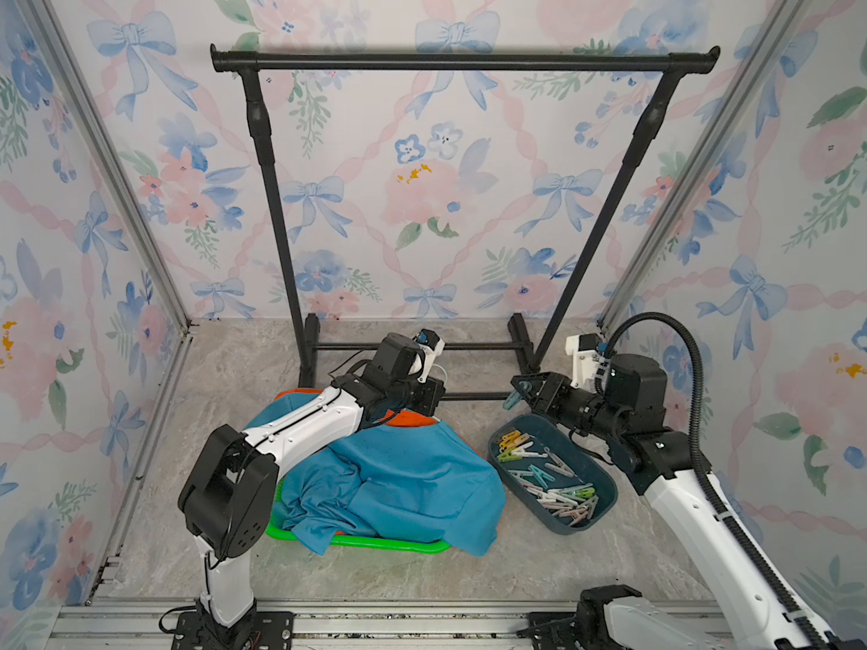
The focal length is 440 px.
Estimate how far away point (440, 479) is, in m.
0.799
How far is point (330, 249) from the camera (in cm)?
110.1
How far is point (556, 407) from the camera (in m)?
0.667
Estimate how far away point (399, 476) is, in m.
0.808
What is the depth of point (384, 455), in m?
0.818
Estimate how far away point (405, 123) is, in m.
0.879
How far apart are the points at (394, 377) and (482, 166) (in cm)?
54.6
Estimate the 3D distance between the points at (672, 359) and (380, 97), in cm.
85.4
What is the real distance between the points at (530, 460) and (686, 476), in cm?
46.7
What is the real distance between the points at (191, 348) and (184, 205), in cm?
38.1
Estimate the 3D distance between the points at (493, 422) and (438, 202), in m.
0.523
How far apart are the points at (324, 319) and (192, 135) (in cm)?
55.0
